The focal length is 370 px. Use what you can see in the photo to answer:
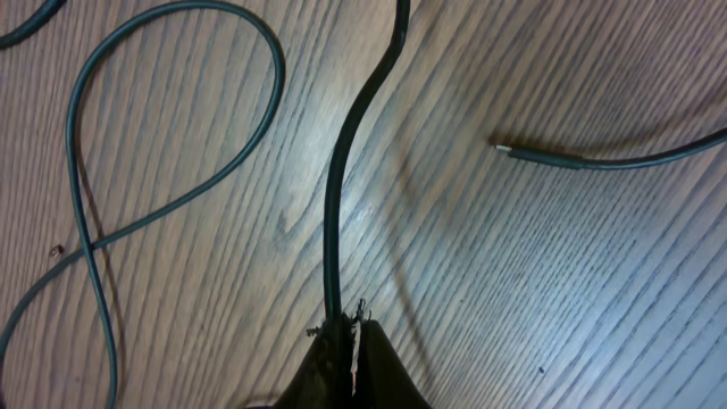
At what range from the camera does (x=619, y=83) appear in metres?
0.155

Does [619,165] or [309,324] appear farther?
[309,324]

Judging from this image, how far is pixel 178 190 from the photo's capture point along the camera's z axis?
197mm

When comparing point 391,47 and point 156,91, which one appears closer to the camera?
point 391,47

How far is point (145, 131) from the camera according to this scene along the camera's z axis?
19.2 centimetres

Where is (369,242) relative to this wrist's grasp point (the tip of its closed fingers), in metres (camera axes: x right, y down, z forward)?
(0.005, -0.015, 0.093)

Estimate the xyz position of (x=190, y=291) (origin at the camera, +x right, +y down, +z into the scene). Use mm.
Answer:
(-98, 51, 211)

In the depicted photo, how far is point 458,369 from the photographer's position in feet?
0.647

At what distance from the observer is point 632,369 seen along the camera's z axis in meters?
0.183

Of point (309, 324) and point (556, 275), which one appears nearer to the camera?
point (556, 275)

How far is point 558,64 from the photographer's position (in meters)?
0.157

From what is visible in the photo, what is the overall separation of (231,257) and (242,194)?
37 mm

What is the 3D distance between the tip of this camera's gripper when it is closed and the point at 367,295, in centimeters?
10.1

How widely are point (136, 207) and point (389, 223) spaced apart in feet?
0.459

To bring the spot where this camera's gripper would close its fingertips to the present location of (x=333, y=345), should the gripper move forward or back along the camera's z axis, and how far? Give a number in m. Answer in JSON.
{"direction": "back", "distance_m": 0.020}

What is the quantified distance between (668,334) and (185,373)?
264 mm

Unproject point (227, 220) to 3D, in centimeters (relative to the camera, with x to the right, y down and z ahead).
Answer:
(-7.1, 1.0, 19.7)

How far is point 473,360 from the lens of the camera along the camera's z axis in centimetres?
19.5

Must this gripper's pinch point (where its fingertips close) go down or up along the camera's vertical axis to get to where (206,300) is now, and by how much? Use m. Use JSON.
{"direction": "down", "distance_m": 0.021}

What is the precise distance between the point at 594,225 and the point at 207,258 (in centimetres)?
19.8

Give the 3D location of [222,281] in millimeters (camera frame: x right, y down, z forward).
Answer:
(-77, 44, 206)

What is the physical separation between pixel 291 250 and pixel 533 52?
0.485 feet

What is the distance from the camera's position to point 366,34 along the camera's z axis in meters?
0.166

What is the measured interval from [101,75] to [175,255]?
101 millimetres

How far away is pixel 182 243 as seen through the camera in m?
0.204
